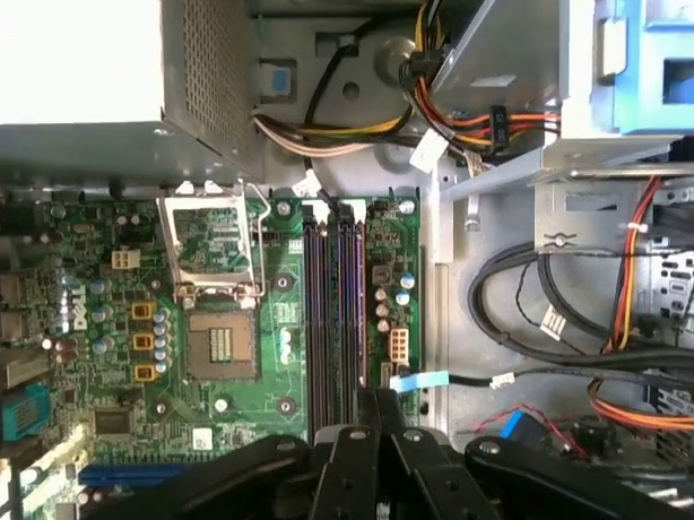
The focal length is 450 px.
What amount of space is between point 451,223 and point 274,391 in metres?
0.146

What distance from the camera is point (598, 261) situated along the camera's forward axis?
0.275 meters

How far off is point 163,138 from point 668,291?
11.25 inches

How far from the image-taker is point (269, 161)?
0.269 m

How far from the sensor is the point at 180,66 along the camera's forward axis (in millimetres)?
130

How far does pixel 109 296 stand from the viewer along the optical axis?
26.2 centimetres

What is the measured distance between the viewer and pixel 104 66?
11.7 centimetres

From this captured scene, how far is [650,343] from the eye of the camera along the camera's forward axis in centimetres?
24.1

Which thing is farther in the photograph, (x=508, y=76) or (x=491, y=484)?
(x=508, y=76)

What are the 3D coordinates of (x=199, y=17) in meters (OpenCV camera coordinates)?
(-0.049, -0.081, 0.148)

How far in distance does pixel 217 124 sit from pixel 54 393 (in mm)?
206

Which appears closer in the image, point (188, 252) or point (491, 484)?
point (491, 484)

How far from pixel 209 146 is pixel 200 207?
0.084 metres

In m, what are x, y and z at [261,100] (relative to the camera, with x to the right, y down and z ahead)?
(-0.051, -0.095, 0.265)

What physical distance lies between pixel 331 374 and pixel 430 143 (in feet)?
0.463

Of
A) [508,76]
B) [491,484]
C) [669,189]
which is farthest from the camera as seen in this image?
[669,189]

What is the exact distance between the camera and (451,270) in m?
0.279

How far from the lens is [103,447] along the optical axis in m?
0.267

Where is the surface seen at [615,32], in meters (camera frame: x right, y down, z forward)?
(0.068, -0.058, 0.112)

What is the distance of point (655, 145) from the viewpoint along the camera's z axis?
0.124 m

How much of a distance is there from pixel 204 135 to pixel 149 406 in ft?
0.610

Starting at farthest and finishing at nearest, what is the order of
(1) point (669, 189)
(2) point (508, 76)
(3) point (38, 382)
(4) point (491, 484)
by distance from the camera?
1. (3) point (38, 382)
2. (1) point (669, 189)
3. (2) point (508, 76)
4. (4) point (491, 484)
